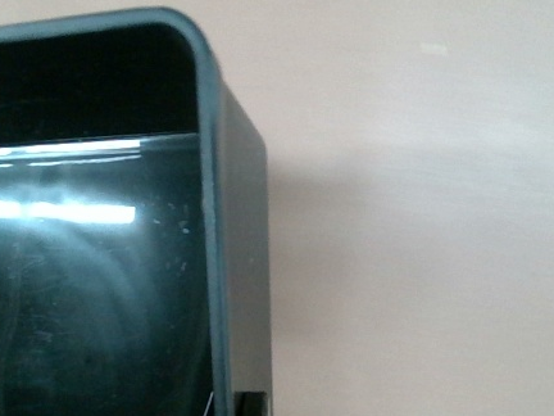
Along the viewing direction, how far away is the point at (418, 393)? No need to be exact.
Looks like 34 cm.

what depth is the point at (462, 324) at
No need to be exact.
Around 33 cm.

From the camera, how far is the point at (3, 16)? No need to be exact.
The camera is 36 cm from the point at (3, 16).

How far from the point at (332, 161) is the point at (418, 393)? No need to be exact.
Around 17 cm.

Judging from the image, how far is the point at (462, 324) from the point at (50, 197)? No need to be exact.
I'd say 27 cm.

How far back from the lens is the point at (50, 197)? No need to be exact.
The point at (50, 197) sits about 24 cm away.

